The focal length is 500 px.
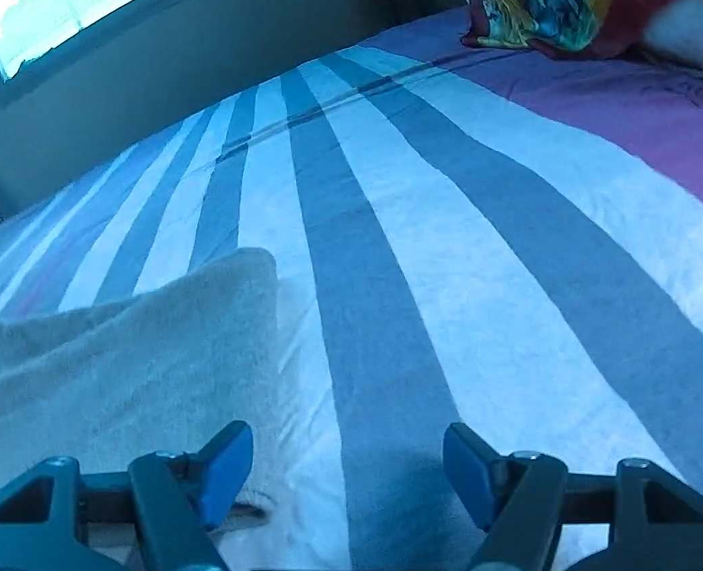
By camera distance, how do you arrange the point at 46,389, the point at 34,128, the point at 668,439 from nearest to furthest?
the point at 668,439, the point at 46,389, the point at 34,128

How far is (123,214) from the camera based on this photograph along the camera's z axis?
627 mm

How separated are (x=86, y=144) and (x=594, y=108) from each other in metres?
1.967

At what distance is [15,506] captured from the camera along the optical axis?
0.068m

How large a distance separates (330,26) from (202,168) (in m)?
1.474

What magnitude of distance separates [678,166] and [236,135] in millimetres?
628

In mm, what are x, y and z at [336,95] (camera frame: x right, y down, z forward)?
(-22, -280, 712)

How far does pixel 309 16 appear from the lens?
5.890 feet

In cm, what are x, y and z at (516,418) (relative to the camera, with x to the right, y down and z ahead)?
(5.9, 4.7, 17.1)

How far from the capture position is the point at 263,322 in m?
0.239

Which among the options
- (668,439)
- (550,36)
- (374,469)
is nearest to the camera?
(668,439)

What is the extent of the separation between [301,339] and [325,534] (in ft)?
0.370

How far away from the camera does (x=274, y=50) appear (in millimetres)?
1826

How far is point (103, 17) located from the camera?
1.640 metres

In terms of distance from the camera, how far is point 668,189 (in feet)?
0.809

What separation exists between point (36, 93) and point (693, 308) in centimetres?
222.7

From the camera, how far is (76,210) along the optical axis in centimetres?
80.7

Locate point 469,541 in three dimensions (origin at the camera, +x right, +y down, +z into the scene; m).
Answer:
(0.037, 0.079, 0.139)

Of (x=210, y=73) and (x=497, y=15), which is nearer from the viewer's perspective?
(x=497, y=15)

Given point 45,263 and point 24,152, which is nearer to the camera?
point 45,263

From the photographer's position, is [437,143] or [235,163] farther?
[235,163]

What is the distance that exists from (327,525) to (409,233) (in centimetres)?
18.6

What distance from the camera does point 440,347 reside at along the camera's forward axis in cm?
21.6
